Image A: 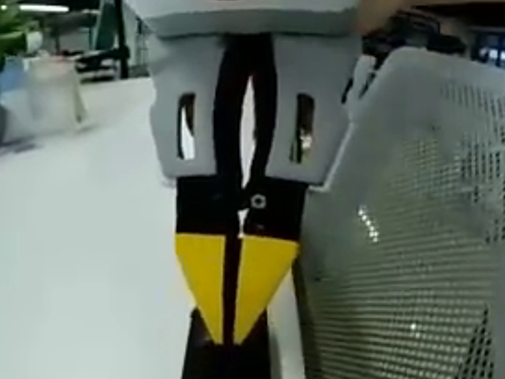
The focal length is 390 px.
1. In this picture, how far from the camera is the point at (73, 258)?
0.250 meters.
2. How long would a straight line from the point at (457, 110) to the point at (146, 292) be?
0.213 meters.
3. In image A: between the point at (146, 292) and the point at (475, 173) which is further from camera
The point at (146, 292).
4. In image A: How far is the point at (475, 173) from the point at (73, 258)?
0.256 meters.
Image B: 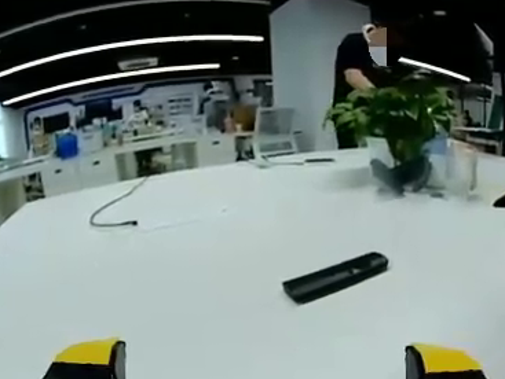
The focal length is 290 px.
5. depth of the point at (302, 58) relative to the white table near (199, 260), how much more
2.661 meters.
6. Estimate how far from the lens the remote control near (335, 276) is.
0.339 meters.
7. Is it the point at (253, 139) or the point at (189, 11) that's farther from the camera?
The point at (189, 11).
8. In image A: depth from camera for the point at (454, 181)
0.198 meters.
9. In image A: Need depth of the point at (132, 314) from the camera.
0.197 meters.
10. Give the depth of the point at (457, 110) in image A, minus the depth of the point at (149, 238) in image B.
-0.324 meters.
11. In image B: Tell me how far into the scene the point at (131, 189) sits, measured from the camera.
0.915 meters.
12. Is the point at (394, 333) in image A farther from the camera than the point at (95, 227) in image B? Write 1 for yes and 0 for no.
0
